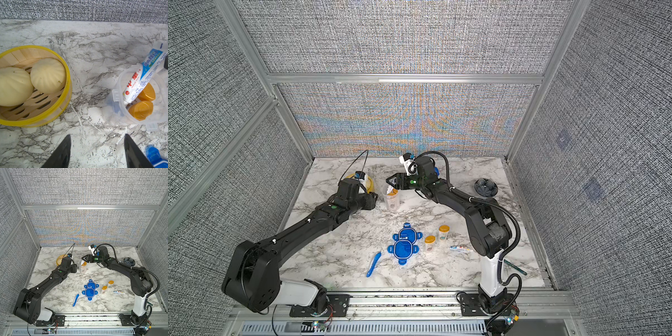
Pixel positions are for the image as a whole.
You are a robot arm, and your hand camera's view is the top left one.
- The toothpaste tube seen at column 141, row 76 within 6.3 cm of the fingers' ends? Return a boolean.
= false
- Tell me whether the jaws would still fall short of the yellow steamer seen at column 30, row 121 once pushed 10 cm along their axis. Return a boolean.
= false
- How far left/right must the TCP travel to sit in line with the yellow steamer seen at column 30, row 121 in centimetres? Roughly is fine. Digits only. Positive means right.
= -11
